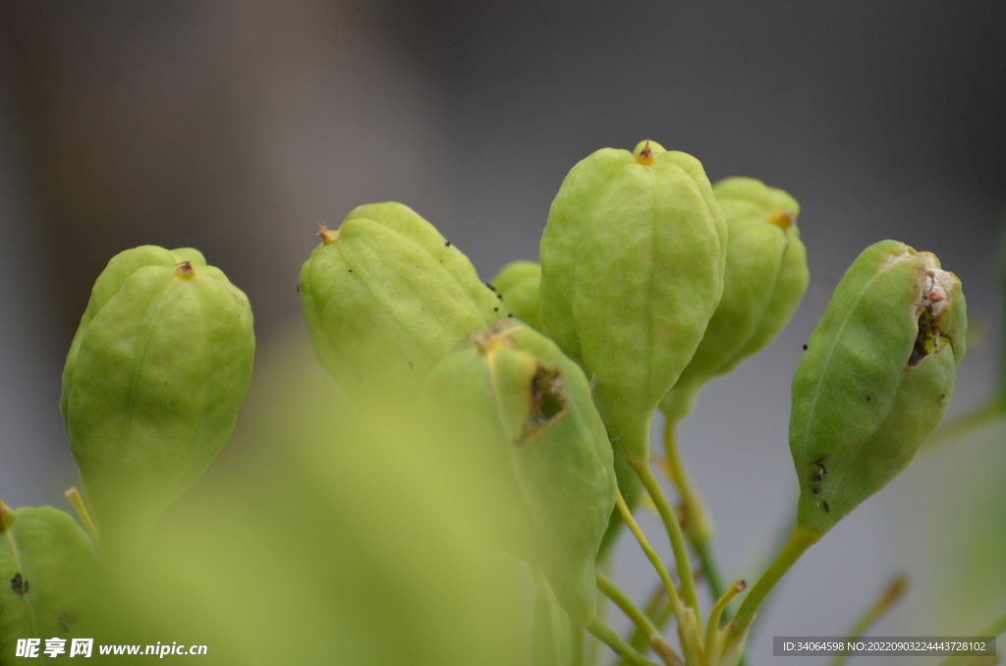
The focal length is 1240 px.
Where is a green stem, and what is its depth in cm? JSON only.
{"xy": [670, 533], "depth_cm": 10.8}
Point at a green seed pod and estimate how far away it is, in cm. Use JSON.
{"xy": [634, 278], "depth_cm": 10.1}
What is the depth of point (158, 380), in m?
0.100
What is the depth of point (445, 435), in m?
0.089
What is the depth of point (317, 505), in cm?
8.5
